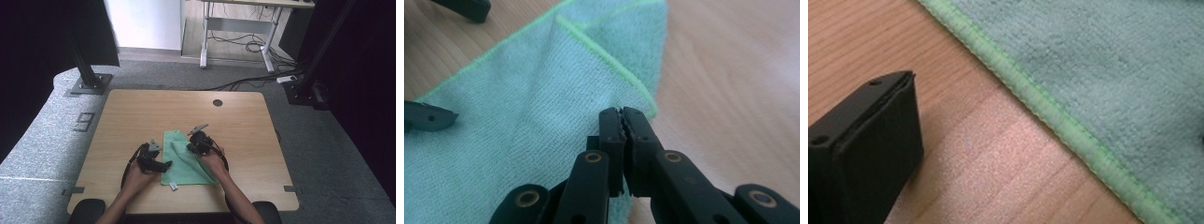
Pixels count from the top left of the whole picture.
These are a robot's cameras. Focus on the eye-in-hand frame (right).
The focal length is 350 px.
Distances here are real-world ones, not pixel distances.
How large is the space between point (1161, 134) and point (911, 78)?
0.066 meters

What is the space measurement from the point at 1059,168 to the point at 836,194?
0.055 meters

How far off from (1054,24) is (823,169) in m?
0.078

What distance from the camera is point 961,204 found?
0.314 ft

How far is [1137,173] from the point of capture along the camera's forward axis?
92 mm

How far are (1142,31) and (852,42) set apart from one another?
0.305 feet

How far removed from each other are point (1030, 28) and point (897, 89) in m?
0.049

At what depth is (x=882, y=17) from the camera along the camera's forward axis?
121mm

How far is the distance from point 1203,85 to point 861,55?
105mm

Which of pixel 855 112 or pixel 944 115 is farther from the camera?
pixel 944 115

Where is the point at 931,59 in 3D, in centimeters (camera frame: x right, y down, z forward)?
(-2.4, -1.7, 11.4)

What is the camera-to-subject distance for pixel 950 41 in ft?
0.379

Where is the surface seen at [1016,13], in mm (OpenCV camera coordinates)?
(4, -33, 115)

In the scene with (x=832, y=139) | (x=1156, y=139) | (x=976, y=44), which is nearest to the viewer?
(x=832, y=139)

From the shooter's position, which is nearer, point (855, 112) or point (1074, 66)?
point (855, 112)

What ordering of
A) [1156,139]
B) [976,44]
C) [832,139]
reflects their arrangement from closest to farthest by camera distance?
[832,139] < [1156,139] < [976,44]

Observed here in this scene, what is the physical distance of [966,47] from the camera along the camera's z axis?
0.114m

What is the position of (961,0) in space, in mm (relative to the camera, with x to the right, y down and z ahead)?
(-15, -38, 120)

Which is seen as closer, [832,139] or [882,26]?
[832,139]

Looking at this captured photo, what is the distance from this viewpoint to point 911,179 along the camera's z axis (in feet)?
0.325

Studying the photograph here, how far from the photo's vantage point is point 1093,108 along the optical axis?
0.096m

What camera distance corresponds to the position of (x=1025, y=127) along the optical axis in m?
0.102

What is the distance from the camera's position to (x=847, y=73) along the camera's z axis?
114mm
